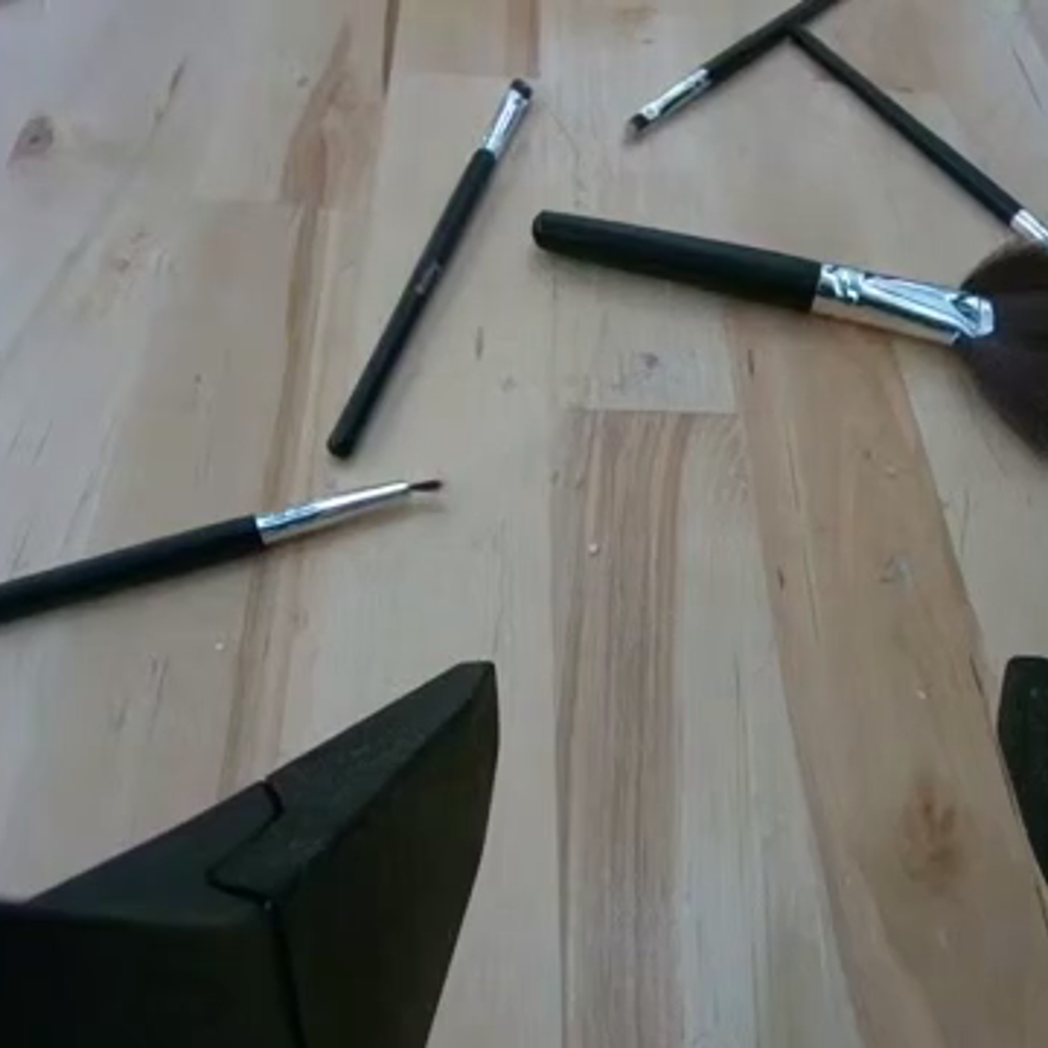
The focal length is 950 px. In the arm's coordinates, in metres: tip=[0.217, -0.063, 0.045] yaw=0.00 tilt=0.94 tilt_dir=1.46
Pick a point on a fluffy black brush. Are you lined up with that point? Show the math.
Fluffy black brush: pixel (1043, 333)
Going straight down, the gripper lands at: (676, 839)
Gap right in the picture ≈ 0.088 m
Gap up in the picture ≈ 0.120 m
Picture right, in the arm's axes = (cos(yaw), sin(yaw)) = (cos(0.00), sin(0.00)) = (1.000, 0.000)
Picture up, in the arm's axes = (-sin(yaw), cos(yaw)) = (0.000, 1.000)
Move = gap right * picture right + gap up * picture up = 0.088 * (1.000, 0.000) + 0.120 * (0.000, 1.000) = (0.088, 0.120) m
New position = tip + move = (0.217, -0.063) + (0.088, 0.120) = (0.305, 0.057) m
Distance to move = sqrt(0.088^2 + 0.120^2) = 0.149 m
Lined up (within 0.02 m)? 0.149 >= 0.02, so no
